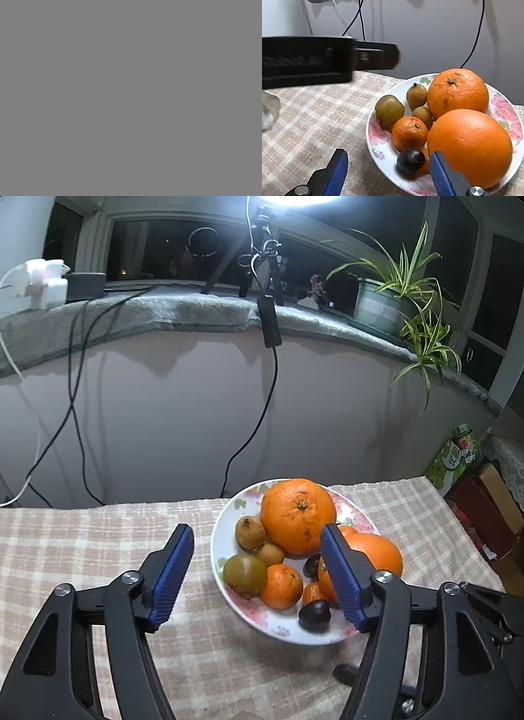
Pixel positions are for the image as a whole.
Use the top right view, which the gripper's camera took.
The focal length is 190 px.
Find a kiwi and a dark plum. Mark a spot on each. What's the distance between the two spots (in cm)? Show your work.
Kiwi: at (390, 107), depth ≈ 19.8 cm
Dark plum: at (411, 161), depth ≈ 16.0 cm
Offset across the image ≈ 5.0 cm
Depth offset = 19.8 − 16.0 = 3.8 cm
Distance = √(offset across the image² + depth offset²) = √(5.0² + 3.8²) = 6.3 cm
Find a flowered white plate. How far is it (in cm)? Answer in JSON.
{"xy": [517, 124], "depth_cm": 17.6}
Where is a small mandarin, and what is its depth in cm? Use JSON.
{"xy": [410, 134], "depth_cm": 18.3}
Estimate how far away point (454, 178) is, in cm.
8.6
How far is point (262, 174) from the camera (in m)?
0.201
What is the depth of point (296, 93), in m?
0.323
